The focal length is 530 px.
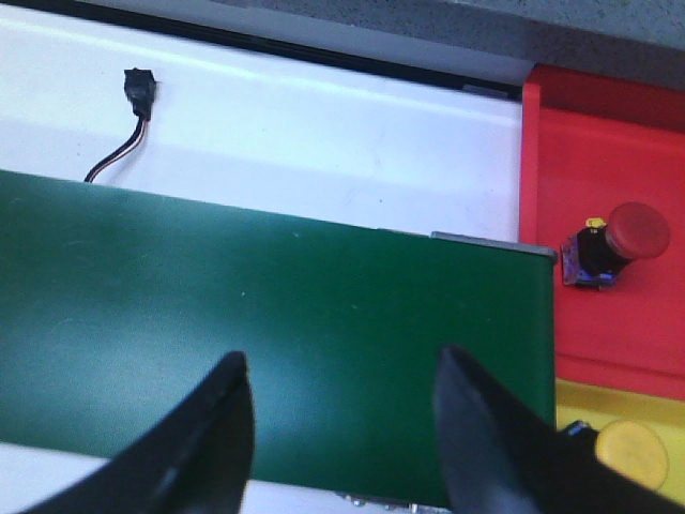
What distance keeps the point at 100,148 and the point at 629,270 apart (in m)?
0.41

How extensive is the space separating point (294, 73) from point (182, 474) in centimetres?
40.6

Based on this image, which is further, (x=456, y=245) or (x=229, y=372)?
(x=456, y=245)

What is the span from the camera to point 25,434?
26.2cm

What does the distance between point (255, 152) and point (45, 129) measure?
0.15 meters

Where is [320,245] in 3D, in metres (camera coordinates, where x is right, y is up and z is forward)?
(-0.011, -0.001, 0.313)

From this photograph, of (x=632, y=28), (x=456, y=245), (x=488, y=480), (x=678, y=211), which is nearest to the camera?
(x=488, y=480)

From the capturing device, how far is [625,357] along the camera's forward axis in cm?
37.2

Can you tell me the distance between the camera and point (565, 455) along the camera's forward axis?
0.07 m

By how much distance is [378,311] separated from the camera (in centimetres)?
30.1

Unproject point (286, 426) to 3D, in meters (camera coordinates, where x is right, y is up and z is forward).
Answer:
(-0.027, -0.094, 0.274)

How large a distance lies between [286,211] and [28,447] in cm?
21.3

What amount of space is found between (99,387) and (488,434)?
9.50 inches

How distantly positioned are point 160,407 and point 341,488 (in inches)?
3.99

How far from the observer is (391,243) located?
1.039 ft

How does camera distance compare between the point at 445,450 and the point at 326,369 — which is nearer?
the point at 445,450

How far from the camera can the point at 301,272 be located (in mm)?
306

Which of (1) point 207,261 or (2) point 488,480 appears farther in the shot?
(1) point 207,261

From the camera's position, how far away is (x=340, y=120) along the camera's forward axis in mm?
427

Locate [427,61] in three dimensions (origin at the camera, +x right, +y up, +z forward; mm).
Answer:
(74, 152, 441)

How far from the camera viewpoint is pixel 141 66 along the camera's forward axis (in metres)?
0.43

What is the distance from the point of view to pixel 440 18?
373mm

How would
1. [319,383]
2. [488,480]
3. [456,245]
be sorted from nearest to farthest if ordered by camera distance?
[488,480]
[319,383]
[456,245]
